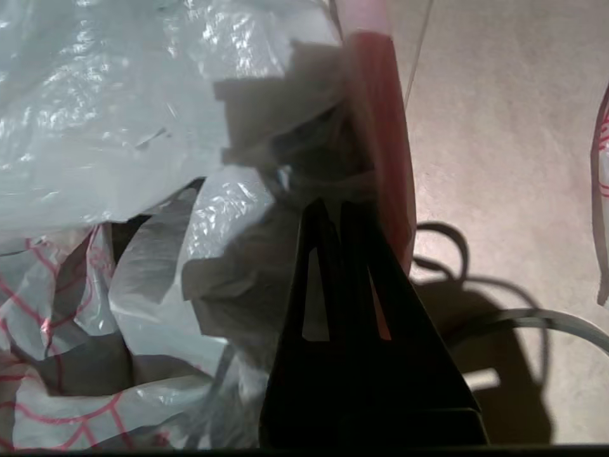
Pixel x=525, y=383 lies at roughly 39.1cm from the camera.
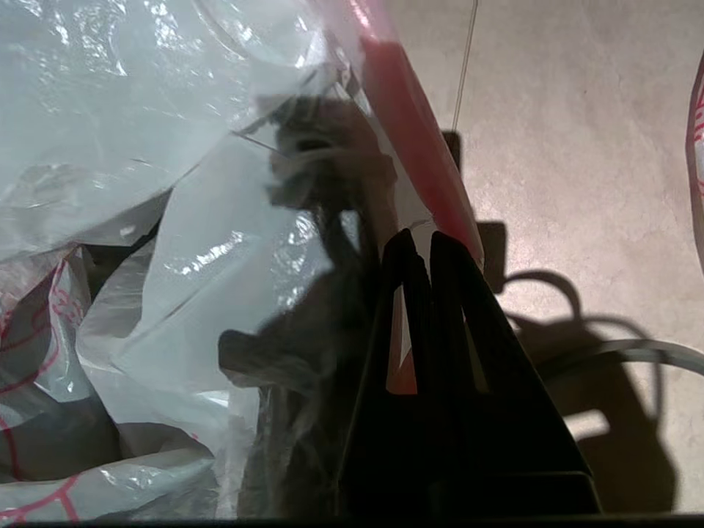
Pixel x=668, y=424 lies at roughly 34.8cm from the camera.
